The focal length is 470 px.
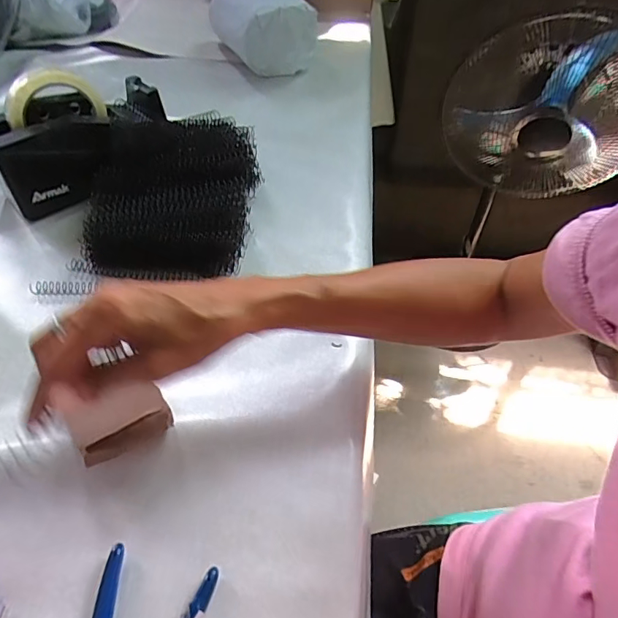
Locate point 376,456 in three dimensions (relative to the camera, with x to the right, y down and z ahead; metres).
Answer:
(0.172, 0.379, 1.202)

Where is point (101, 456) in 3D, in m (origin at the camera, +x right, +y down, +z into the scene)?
(-0.140, 0.100, 0.309)

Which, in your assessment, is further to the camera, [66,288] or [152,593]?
[66,288]

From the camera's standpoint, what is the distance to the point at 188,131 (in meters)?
0.544

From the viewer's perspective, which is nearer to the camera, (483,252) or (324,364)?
(324,364)

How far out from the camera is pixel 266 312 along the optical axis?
0.270 metres

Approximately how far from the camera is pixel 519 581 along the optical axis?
0.345 m

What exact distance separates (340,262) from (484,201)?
0.971m

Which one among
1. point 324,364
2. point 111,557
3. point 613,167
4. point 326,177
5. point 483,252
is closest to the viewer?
point 111,557

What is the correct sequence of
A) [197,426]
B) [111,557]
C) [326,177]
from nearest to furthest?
[111,557]
[197,426]
[326,177]

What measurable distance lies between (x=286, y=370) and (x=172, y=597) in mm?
179

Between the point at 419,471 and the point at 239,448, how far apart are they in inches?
37.89

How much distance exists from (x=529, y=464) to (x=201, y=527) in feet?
3.907

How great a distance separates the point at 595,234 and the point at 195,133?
16.88 inches

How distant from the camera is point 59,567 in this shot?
29.1cm

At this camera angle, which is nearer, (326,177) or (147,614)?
(147,614)

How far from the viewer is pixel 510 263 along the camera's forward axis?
1.206ft

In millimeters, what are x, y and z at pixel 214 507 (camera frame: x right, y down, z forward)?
(-65, 136, 318)

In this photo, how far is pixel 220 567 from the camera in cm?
29.3

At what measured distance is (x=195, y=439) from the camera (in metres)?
0.344

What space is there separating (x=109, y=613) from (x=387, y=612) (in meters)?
0.238

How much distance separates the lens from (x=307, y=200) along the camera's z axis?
57.6 centimetres

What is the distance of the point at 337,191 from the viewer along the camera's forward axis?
59.2 cm
